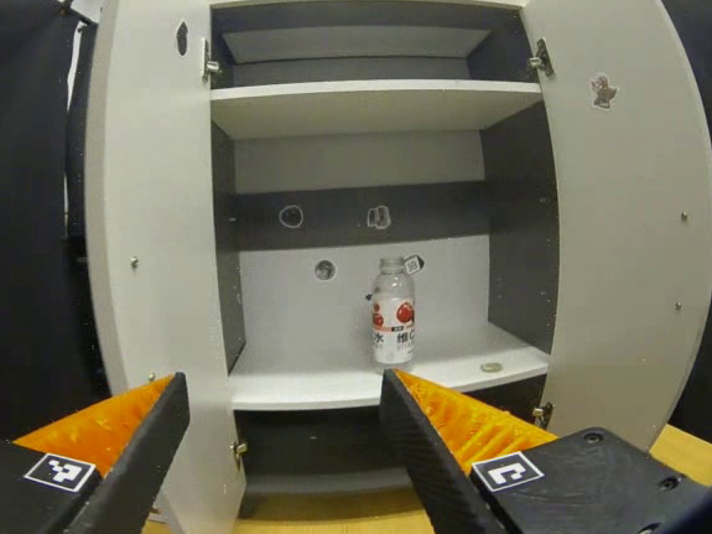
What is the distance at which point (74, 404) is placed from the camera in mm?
823

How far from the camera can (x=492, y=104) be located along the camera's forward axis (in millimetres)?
527

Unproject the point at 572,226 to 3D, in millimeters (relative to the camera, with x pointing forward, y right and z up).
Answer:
(467, 288, 47)

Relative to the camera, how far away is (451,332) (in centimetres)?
74.6

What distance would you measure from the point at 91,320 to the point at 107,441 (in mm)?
1057

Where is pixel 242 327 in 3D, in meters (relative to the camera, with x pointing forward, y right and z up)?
(0.666, -0.194, -0.125)

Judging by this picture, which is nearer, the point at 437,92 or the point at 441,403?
the point at 441,403

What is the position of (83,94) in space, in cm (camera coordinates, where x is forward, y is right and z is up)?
(76.5, -71.2, 49.6)

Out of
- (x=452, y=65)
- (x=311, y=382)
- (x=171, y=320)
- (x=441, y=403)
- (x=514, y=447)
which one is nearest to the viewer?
(x=514, y=447)

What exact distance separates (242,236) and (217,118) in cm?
25.1

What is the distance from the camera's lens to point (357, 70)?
644mm

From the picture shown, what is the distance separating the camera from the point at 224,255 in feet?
1.803

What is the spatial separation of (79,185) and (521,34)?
103.8 centimetres

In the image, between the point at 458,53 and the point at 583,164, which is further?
the point at 458,53

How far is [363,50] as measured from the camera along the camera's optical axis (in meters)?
0.605

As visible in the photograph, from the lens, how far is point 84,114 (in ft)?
2.542

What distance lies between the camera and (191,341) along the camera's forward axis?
0.334 metres

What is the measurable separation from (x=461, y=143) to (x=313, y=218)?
1.087 ft

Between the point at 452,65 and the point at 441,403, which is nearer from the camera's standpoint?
the point at 441,403

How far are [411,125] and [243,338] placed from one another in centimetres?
52.6

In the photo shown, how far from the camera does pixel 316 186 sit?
68.6 cm

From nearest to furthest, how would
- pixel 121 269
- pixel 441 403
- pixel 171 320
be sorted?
pixel 441 403 → pixel 121 269 → pixel 171 320

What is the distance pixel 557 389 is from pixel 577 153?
361 millimetres
